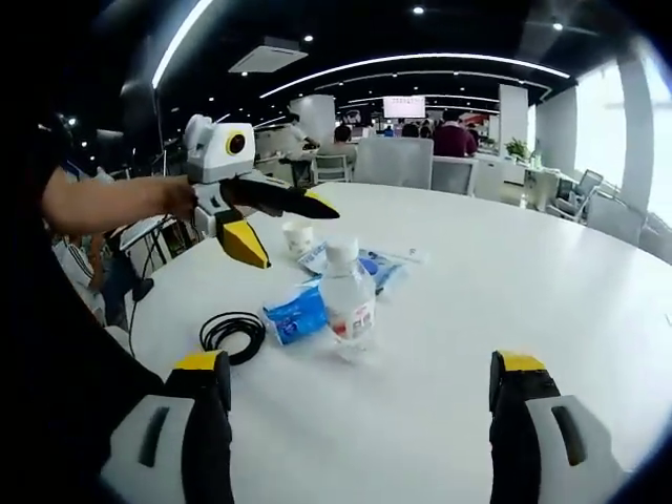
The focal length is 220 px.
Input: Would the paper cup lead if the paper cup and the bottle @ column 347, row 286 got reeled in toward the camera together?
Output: no
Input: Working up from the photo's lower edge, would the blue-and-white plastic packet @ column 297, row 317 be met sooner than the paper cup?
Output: yes
